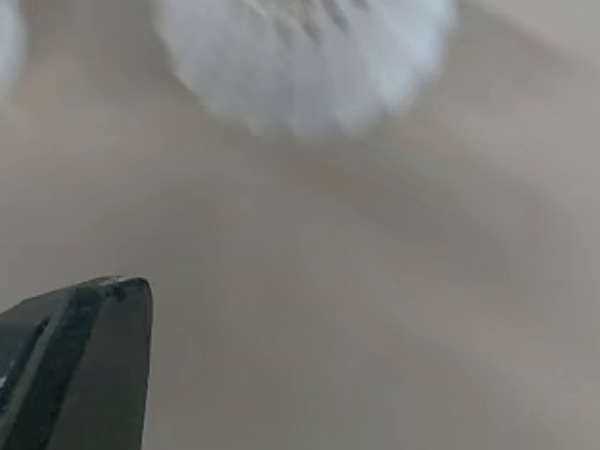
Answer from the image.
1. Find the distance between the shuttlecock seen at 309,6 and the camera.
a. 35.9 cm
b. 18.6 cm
b
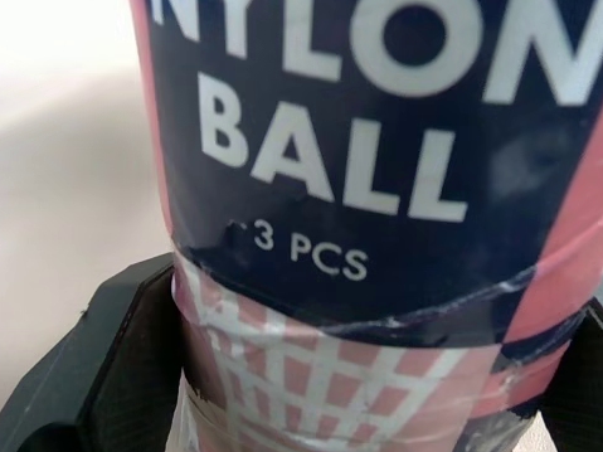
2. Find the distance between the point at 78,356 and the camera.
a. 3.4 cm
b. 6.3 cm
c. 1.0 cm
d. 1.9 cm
b
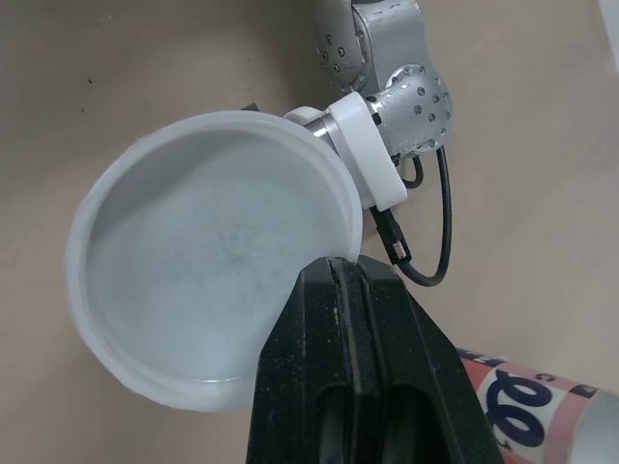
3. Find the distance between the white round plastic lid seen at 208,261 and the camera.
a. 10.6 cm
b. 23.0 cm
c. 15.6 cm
a
